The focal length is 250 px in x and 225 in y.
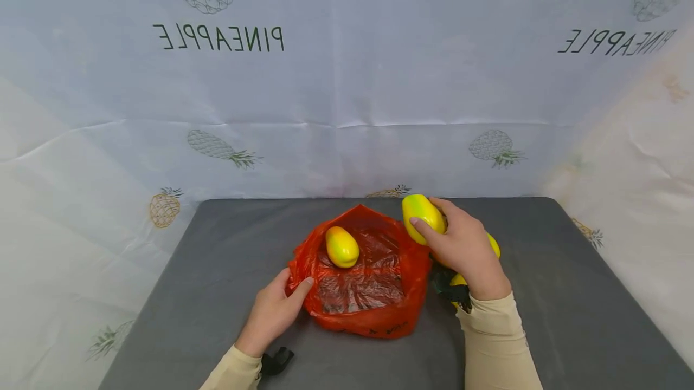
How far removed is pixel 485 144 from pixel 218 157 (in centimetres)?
61.4

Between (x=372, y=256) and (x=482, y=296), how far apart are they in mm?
278

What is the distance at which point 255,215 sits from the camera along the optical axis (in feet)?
2.23

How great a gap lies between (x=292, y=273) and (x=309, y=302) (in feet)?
0.22

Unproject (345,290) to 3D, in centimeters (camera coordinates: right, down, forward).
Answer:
(-0.4, 22.5, 52.5)

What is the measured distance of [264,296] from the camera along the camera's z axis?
0.41 meters

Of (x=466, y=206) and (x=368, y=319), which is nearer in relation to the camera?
(x=368, y=319)

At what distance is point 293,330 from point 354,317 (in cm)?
14.3

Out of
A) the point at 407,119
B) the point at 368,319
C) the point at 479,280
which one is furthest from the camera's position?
the point at 407,119

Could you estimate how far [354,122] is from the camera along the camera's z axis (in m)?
0.49

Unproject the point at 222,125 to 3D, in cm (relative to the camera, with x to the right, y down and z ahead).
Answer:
(-25.0, -15.4, 49.9)

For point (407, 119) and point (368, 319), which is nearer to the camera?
point (368, 319)

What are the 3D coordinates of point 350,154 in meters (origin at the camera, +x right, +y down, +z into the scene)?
(0.007, -0.101, 0.571)

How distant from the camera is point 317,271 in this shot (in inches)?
21.78

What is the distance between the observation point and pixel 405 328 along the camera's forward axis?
17.51 inches

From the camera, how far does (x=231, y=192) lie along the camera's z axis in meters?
0.70

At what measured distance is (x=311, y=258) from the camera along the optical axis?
0.52 metres

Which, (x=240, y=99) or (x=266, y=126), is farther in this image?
(x=266, y=126)

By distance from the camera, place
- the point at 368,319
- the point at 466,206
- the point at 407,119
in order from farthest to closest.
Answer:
the point at 466,206
the point at 407,119
the point at 368,319

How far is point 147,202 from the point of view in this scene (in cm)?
62.4

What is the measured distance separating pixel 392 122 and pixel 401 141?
0.223ft

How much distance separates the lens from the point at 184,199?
0.68 meters

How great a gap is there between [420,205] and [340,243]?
0.640 ft
